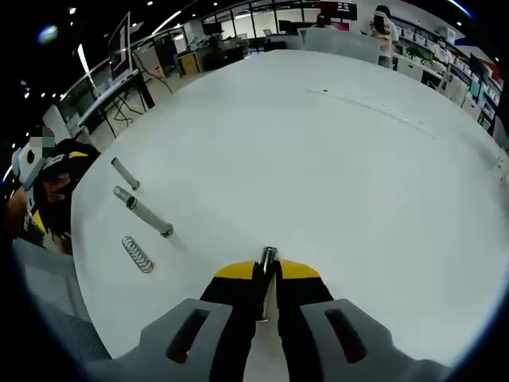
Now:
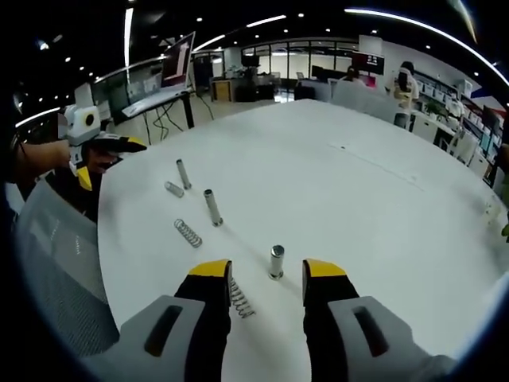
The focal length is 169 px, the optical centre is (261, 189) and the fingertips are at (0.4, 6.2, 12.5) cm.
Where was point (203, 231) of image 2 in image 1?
[153, 248]
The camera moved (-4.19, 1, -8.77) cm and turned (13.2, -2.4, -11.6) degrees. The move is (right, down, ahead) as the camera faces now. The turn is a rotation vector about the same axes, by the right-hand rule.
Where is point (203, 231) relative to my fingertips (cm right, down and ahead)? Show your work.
In image 1: (153, 248)
Lens distortion: too large to triangulate
Depth ≈ 22.1 cm
Right of the camera ≈ -8.1 cm
Down from the camera ≈ 6.0 cm
Offset = (right, down, depth) - fingertips = (-8.1, 6.0, 22.1) - (0.4, 6.2, 12.5) = (-8.5, -0.2, 9.6) cm
If I closed now, would that point be between the fingertips? no
